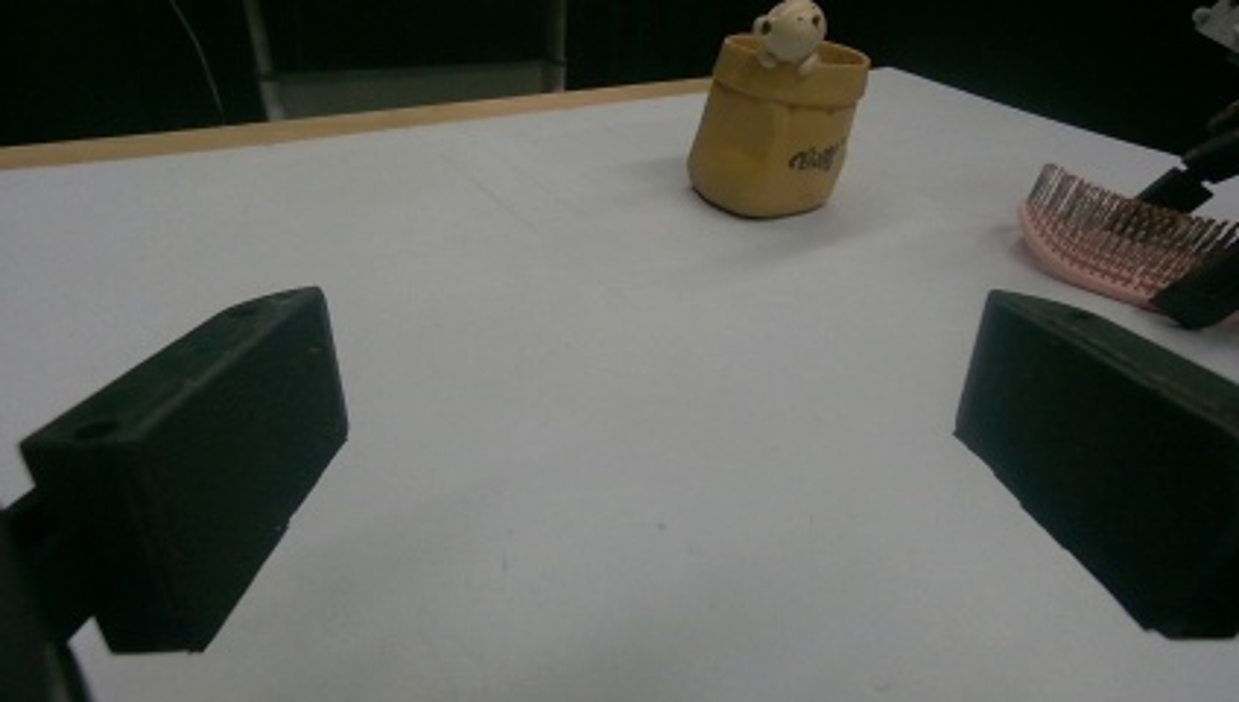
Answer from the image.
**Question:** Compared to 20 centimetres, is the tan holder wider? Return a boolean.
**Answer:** False

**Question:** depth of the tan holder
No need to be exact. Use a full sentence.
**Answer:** The depth of the tan holder is 32 centimetres.

